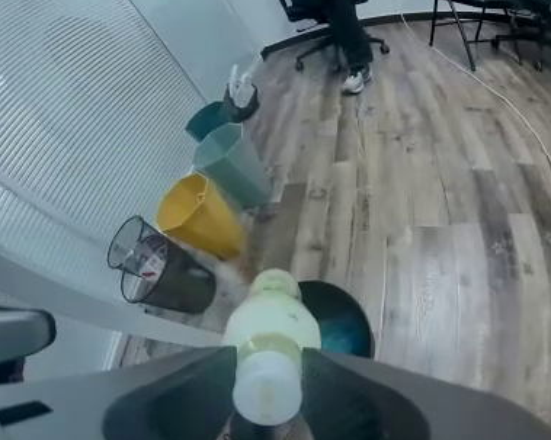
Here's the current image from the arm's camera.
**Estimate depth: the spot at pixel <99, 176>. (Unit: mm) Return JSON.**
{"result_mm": 797}

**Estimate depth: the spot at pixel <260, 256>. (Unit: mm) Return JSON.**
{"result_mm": 774}

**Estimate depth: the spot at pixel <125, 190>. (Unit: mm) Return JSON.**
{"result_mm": 910}

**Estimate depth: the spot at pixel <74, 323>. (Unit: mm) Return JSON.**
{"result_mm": 647}

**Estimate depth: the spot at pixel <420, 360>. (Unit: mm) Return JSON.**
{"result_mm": 412}

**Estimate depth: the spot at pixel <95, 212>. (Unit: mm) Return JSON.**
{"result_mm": 776}

